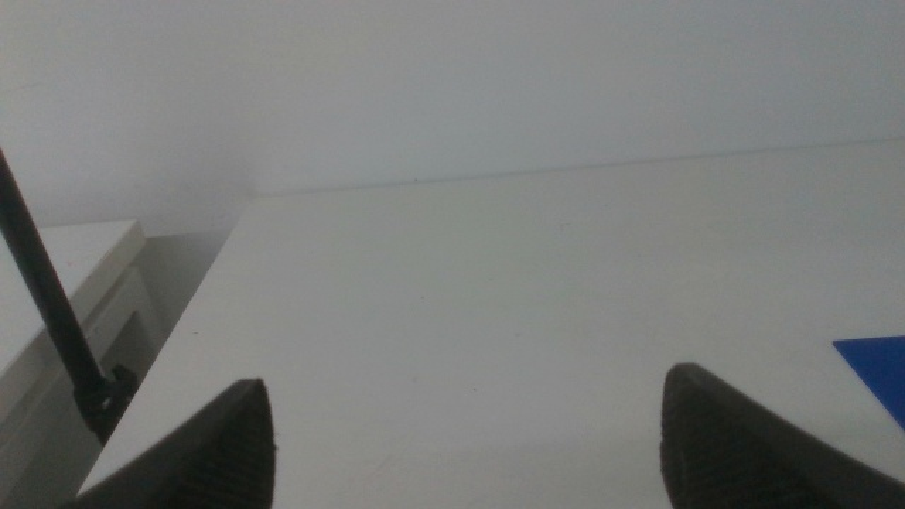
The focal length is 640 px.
The thin dark rod located at (58, 318) lies to the gripper's left.
In the pointing direction, the distance still to close between the jaws and the thin dark rod located at (58, 318) is 0.283 meters.
